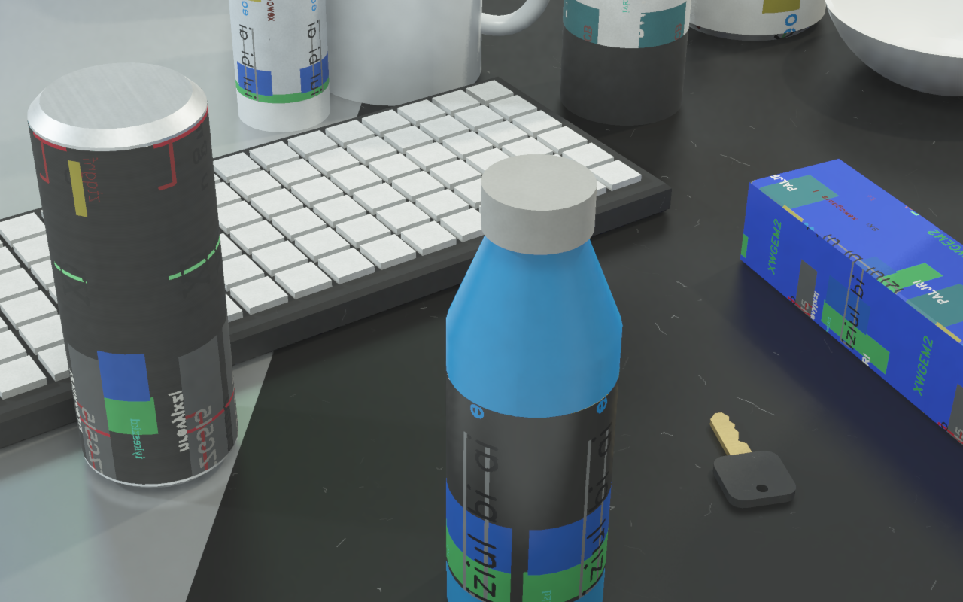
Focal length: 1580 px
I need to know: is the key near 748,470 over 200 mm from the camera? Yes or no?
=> Yes
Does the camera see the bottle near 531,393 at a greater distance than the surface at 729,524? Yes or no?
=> No
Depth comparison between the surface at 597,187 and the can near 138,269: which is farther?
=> The surface at 597,187
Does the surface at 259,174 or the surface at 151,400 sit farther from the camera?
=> The surface at 259,174
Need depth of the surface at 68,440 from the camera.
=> 547 mm
